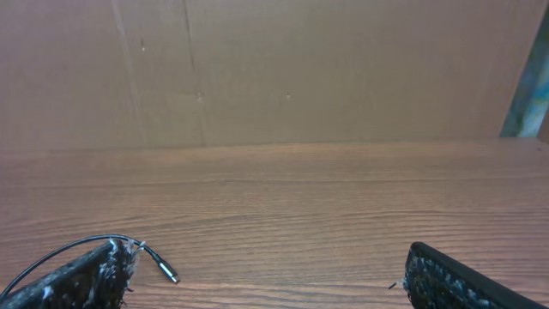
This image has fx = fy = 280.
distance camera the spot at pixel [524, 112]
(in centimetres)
59.5

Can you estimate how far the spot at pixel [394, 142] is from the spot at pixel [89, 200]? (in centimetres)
60.9

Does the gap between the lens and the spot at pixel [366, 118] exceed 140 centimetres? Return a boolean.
false

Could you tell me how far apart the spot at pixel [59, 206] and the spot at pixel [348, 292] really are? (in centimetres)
46.0

